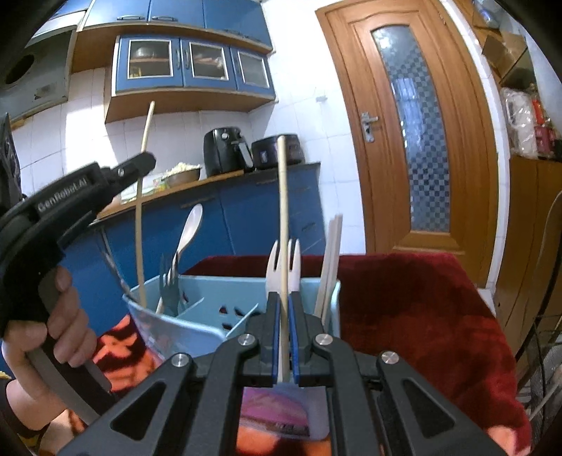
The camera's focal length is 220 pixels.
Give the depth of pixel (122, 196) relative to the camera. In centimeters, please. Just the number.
88.9

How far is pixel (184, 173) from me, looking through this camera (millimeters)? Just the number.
872

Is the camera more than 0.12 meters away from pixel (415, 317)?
yes

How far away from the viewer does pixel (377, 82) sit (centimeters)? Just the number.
88.3

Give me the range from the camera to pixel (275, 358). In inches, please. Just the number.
2.9

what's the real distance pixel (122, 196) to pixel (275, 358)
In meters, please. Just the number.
1.205

